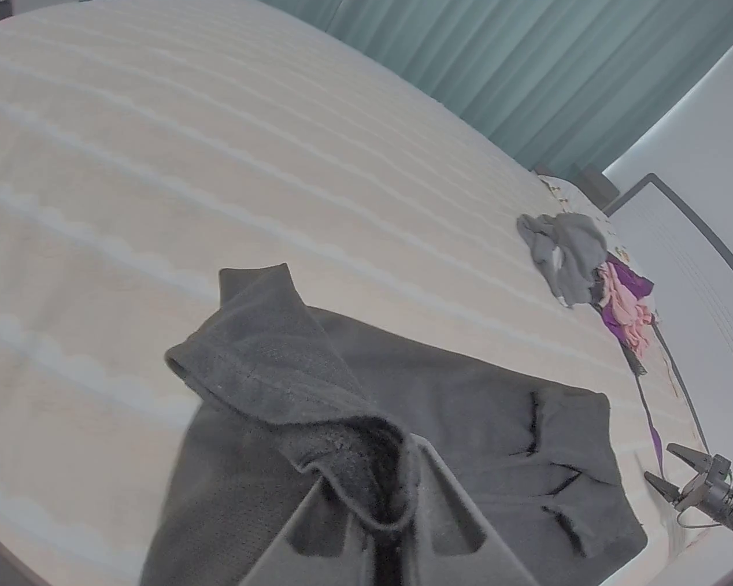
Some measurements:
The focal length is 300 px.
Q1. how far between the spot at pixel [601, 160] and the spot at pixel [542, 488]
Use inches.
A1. 76.9 inches

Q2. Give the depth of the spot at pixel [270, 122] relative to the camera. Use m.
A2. 0.322 meters

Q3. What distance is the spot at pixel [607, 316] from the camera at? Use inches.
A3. 22.4 inches

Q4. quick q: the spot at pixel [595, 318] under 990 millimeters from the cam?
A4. Yes

